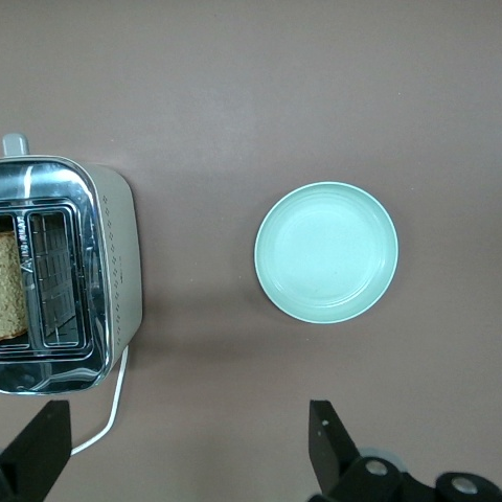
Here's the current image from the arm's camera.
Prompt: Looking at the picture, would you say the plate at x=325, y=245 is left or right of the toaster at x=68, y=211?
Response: right

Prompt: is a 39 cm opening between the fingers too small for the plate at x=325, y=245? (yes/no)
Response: no

